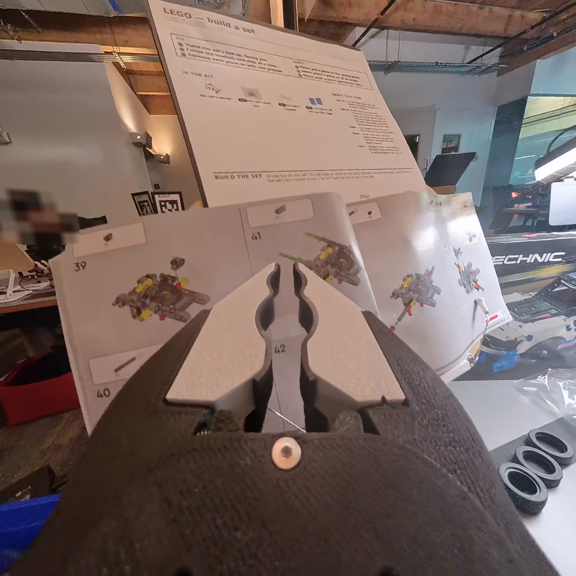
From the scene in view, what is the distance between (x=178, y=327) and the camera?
0.181 m

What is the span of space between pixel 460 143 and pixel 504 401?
580.9 cm

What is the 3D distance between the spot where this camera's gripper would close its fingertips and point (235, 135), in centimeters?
15.9

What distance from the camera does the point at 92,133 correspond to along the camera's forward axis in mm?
3283

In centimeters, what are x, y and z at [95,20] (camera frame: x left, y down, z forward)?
(237.4, -329.4, 297.7)

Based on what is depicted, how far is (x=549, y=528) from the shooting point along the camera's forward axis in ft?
0.842

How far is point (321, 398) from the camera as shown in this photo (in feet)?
0.232

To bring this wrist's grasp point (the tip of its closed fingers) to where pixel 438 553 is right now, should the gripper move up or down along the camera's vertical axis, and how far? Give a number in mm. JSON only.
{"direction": "down", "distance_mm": 57}

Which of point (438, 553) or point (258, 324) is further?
point (258, 324)

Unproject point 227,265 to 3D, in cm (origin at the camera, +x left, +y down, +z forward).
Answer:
(4.8, -1.8, 19.1)

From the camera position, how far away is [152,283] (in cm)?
18.0

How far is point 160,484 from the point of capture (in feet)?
0.149

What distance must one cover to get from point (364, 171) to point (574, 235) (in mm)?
374

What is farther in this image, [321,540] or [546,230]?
[546,230]

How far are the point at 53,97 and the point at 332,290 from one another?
4.880 meters

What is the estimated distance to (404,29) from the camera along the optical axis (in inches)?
137.46

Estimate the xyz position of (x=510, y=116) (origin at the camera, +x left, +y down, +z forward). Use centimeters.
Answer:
(-394.7, -304.2, 428.8)

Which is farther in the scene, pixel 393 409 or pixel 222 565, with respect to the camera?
pixel 393 409

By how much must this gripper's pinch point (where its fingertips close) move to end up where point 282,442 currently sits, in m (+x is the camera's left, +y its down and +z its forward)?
(0.001, 0.048, -0.101)

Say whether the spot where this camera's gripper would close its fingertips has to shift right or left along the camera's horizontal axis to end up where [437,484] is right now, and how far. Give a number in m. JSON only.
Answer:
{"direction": "right", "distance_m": 0.028}

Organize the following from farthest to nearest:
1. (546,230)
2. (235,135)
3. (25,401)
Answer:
(25,401), (546,230), (235,135)

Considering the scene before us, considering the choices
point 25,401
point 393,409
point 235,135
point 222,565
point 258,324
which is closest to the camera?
point 222,565

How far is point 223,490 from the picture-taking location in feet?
0.147

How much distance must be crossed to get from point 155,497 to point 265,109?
0.306 m

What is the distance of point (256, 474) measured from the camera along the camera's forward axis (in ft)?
0.154

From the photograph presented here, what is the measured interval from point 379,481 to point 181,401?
0.049 meters

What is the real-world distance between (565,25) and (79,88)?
686.1cm
